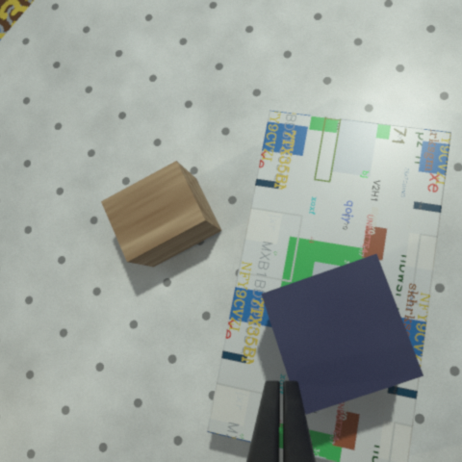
Relative distance to fingertips: is the point at (296, 6) or the cube seen at (341, 334) closer? the cube seen at (341, 334)
Straight-line distance, gripper fingertips to the block seen at (161, 216)? 11.1 centimeters
Distance from the jaw tips to the box seen at (320, 226) along the approach axis? 6.4 centimeters
Before grasping the box seen at (320, 226), should you move the gripper right? Yes or no? yes
